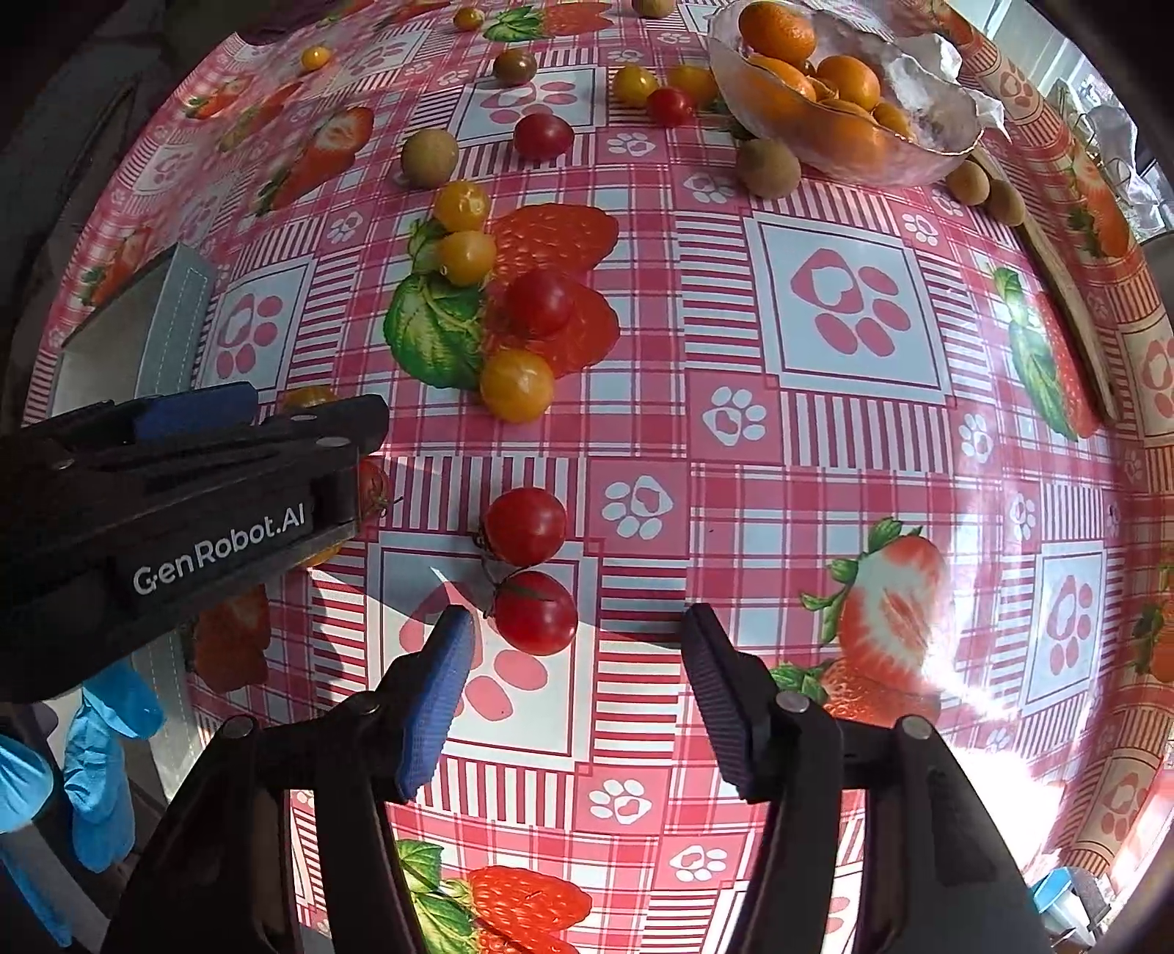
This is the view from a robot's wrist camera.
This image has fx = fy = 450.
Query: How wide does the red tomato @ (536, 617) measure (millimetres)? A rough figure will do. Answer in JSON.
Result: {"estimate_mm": 23}
